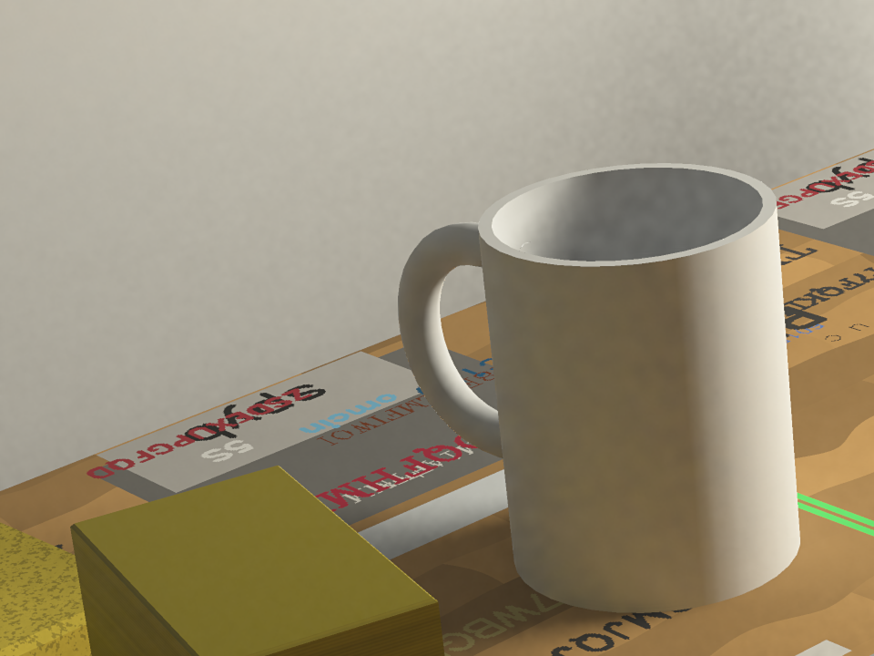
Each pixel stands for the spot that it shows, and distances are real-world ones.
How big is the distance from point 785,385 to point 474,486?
9.9 centimetres

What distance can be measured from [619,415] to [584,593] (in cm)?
4.5

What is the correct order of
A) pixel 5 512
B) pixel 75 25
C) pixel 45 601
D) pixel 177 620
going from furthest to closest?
pixel 75 25, pixel 5 512, pixel 45 601, pixel 177 620

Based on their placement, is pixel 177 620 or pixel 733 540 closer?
pixel 177 620

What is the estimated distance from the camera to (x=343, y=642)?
1.723ft

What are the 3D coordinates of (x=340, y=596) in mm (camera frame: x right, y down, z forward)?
(-17, 47, 536)

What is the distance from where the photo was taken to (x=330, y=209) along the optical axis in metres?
1.05

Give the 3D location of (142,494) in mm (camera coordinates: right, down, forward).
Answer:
(-73, 41, 757)

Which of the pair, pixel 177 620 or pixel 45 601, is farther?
pixel 45 601

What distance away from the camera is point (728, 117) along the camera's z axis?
116.7 centimetres

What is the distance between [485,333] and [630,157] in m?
0.32

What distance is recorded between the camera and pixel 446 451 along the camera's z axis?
2.499 ft

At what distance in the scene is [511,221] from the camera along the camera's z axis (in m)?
0.69

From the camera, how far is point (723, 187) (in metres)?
0.69

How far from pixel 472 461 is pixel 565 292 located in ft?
0.39

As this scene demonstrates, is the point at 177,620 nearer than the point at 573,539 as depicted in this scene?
Yes

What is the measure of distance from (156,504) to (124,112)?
1.402 ft

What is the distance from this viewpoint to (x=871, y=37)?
120.6cm

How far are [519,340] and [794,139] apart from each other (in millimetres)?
553

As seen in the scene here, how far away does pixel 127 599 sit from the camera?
0.55m

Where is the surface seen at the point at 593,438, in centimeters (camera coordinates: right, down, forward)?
(3.4, 2.4, 65.5)

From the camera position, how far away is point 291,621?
52.8cm

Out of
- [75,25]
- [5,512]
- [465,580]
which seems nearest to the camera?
[465,580]
